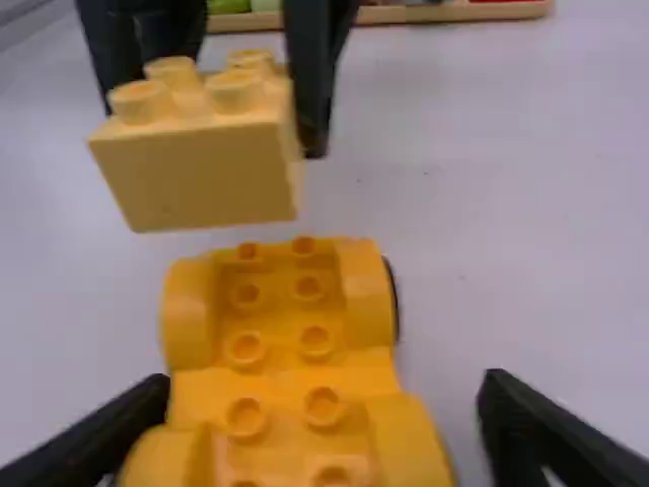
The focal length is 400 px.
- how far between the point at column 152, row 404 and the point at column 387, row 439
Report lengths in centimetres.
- That's roughly 5.3 cm.
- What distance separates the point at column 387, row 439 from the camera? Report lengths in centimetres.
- I'd estimate 6.5 cm.
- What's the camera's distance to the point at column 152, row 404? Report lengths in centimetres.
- It's about 8.7 cm away.
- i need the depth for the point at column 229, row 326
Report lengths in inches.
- Maybe 3.7 in.
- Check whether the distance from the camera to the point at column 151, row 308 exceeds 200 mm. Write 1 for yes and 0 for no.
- 0
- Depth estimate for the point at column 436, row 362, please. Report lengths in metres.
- Looks like 0.115 m.
